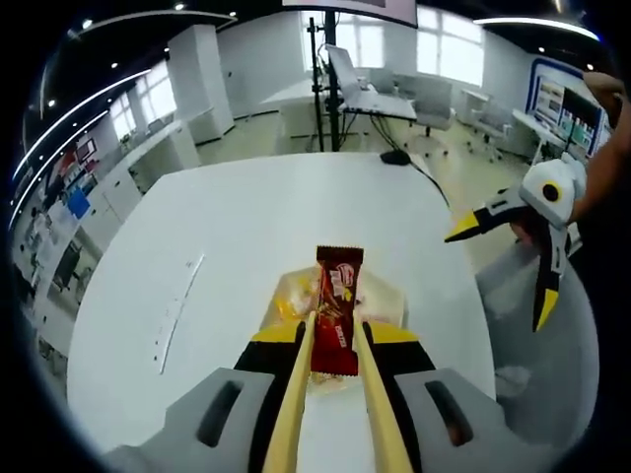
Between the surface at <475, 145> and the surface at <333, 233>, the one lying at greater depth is the surface at <475, 145>.
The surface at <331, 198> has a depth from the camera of 0.51m.
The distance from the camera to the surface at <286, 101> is 1.73m.
